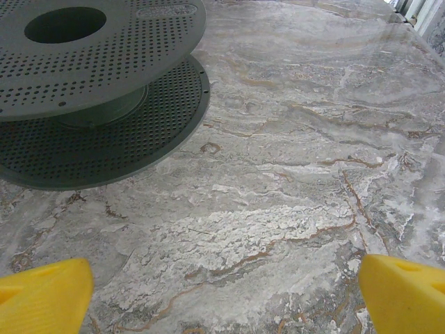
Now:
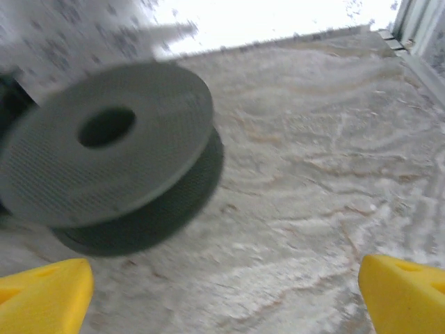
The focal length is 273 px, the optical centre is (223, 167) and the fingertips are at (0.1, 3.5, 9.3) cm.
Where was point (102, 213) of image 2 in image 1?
[40, 107]
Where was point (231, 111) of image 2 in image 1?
[221, 52]
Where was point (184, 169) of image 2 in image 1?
[162, 71]
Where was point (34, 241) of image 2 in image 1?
out of view
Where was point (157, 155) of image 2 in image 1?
[128, 55]
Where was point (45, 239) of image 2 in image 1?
out of view
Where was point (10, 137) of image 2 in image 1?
out of view
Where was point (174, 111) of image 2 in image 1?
[158, 16]
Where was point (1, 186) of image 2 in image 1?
out of view
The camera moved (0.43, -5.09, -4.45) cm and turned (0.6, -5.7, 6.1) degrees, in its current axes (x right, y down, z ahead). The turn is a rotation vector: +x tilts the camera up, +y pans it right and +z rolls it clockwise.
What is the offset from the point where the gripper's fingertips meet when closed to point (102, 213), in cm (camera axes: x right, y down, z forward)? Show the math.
Same point in image 1: (40, 107)
Lens distortion: small
With the camera's turn undone = (40, 107) rotated by (-0.6, 5.7, -6.1) degrees = (73, 131)
Parallax in y = 131 - 213 = -82 px
Pixels from centre = 131 - 167 = -36 px
Depth = (focal length × move down - pixels from centre × move ahead) / parallax = (273 × (-5.09) - (-36) × (-4.45)) / (-82) = (-1389.57 - 160.2) / (-82) = -1549.77 / (-82) = 18.9 cm
Right of the camera ≈ -8.5 cm
Down from the camera ≈ 3.3 cm
Offset = (right, down, depth) - fingertips = (-8.5, 3.3, 18.9) - (0.1, 3.5, 9.3) = (-8.6, -0.2, 9.6) cm
Is that point where the fingertips would close? no
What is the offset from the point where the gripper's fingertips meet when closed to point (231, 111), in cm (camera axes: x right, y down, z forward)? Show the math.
Same point in image 1: (221, 52)
Lens distortion: small
With the camera's turn undone = (221, 52) rotated by (-0.6, 5.7, -6.1) degrees = (236, 55)
Parallax in y = 55 - 111 = -56 px
Pixels from centre = 55 - 167 = -112 px
Depth = (focal length × move down - pixels from centre × move ahead) / parallax = (273 × (-5.09) - (-112) × (-4.45)) / (-56) = (-1389.57 - 498.4) / (-56) = -1887.97 / (-56) = 33.7 cm
Right of the camera = (x - centre x) × depth / focal length = (231 - 223) × 33.7 / 273 = 1.0 cm
Down from the camera = (y - centre y) × depth / focal length = (111 - 167) × 33.7 / 273 = -6.9 cm
Offset = (right, down, depth) - fingertips = (1.0, -6.9, 33.7) - (0.1, 3.5, 9.3) = (0.9, -10.4, 24.4) cm
Is that point where the fingertips would close? no
